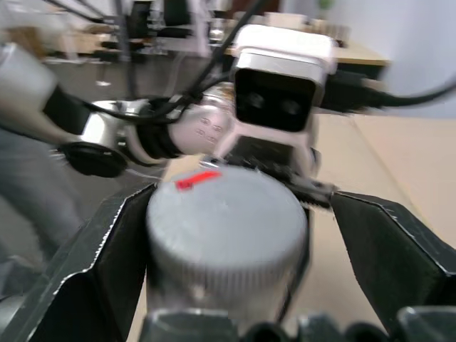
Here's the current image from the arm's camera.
Prompt: i wonder if the round grey screw lid @ x=226, y=227 is wider than 4 inches
(yes/no)
Response: no

